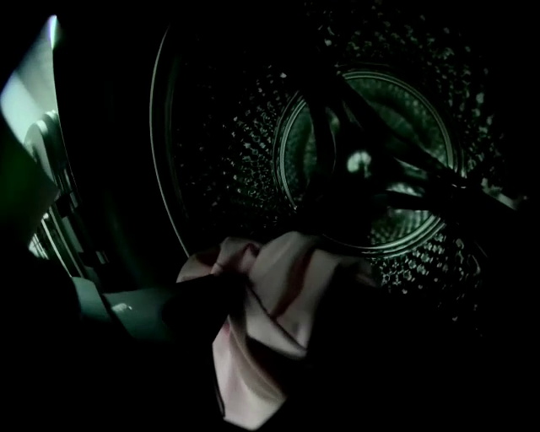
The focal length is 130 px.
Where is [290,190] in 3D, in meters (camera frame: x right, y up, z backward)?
(0.080, 0.086, -0.451)

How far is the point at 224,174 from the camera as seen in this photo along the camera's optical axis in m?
0.29

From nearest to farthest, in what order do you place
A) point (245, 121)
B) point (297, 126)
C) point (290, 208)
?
point (245, 121) < point (297, 126) < point (290, 208)

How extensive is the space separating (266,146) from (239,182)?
0.485 ft

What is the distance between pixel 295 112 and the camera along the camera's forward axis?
32.3 cm

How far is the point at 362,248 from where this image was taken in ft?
1.08

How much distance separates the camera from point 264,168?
0.39 m

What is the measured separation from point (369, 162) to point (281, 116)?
0.28 meters

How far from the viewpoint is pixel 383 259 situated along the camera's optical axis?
0.907 feet

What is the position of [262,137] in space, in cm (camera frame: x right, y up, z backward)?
(-1.6, 21.9, -33.6)

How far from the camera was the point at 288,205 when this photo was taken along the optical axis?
18.20 inches

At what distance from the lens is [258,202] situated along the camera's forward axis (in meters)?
0.39

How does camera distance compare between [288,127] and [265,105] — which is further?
[288,127]

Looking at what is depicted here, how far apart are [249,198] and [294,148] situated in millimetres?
223

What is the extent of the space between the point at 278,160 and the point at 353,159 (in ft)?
0.78

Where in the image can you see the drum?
(413, 115)

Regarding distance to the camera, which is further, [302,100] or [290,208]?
[290,208]

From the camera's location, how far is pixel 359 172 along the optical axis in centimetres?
29.3
